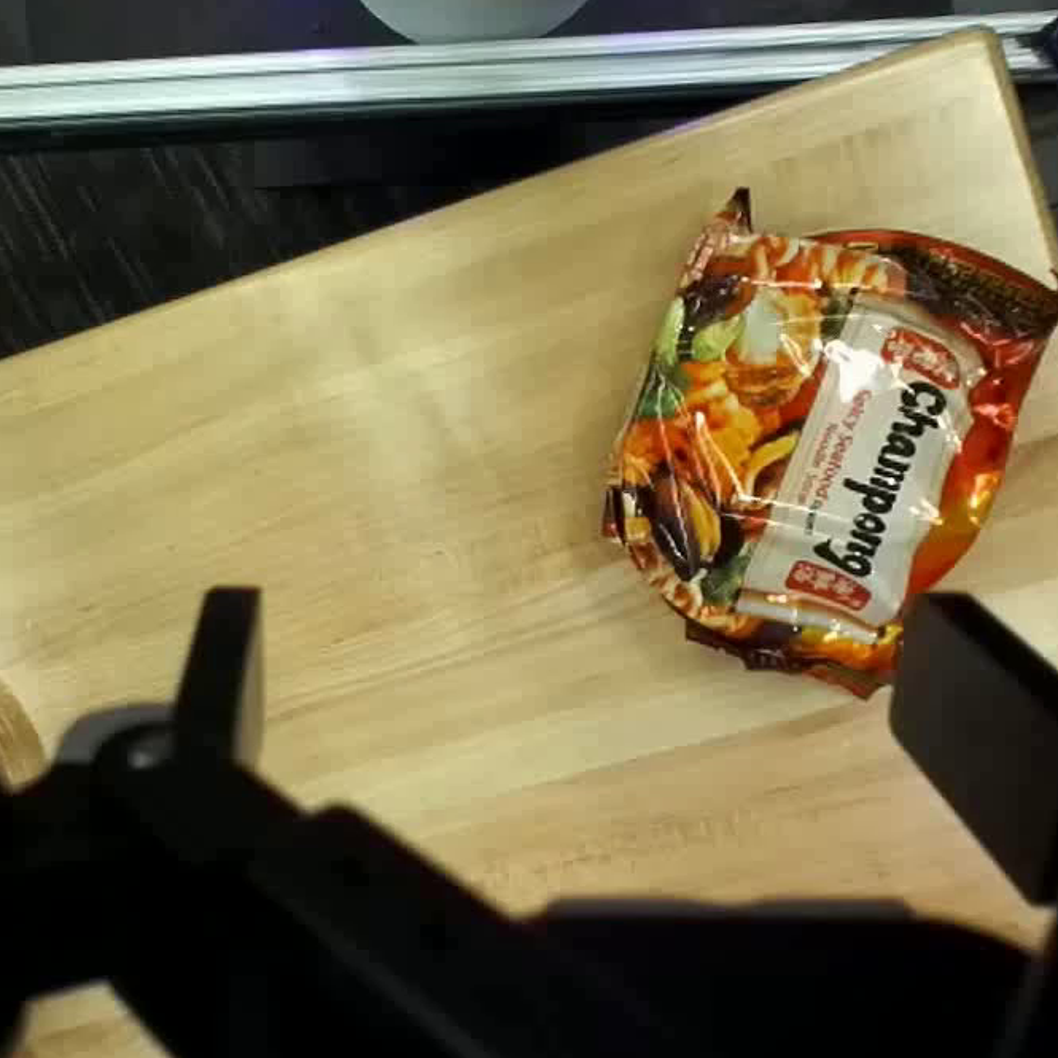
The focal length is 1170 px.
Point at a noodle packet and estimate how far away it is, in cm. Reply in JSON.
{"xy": [847, 347], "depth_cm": 41.2}
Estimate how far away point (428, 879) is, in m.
0.09
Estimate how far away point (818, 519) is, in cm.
41.4
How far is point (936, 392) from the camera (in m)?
0.41
